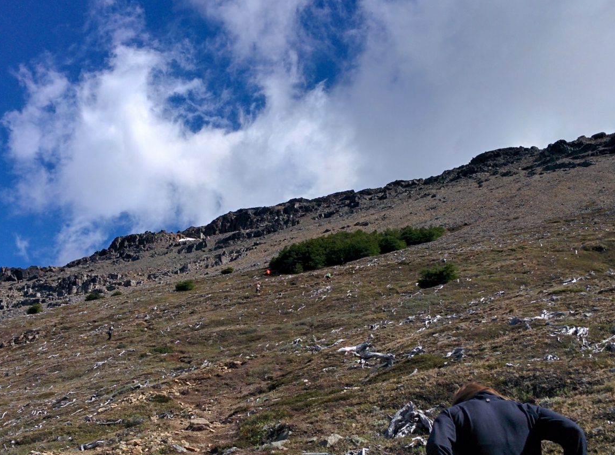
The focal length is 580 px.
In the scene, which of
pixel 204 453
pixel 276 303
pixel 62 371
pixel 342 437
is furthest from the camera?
pixel 276 303

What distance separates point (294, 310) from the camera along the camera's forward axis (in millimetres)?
38241

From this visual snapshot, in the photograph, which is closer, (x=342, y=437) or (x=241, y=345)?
(x=342, y=437)

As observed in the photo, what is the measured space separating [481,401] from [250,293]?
4565 cm

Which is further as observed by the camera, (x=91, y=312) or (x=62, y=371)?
(x=91, y=312)

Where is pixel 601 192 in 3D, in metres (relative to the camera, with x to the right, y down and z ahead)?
(32.16, -3.62, 64.60)

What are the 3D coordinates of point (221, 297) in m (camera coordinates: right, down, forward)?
(-7.45, 6.17, 49.54)

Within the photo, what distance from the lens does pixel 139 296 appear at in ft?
214

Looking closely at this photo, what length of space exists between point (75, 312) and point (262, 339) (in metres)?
36.0

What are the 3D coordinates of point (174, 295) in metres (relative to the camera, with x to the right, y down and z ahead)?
(-13.37, 6.93, 57.29)

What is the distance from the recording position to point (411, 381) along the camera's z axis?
49.8 ft

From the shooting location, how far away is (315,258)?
58.1 metres

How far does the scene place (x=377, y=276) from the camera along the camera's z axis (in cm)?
4318

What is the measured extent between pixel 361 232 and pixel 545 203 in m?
20.4

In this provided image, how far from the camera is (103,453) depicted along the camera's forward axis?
14.9m

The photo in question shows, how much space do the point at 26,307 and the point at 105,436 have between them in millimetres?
68394

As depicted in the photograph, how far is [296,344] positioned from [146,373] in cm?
771

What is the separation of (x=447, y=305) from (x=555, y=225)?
28827 millimetres

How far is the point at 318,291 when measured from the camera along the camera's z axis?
42673 mm

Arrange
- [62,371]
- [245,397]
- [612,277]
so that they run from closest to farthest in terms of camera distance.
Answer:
1. [245,397]
2. [612,277]
3. [62,371]

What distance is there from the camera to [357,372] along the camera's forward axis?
62.2 ft

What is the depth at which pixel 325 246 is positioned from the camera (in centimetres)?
6007

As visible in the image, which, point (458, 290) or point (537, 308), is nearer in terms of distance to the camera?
point (537, 308)
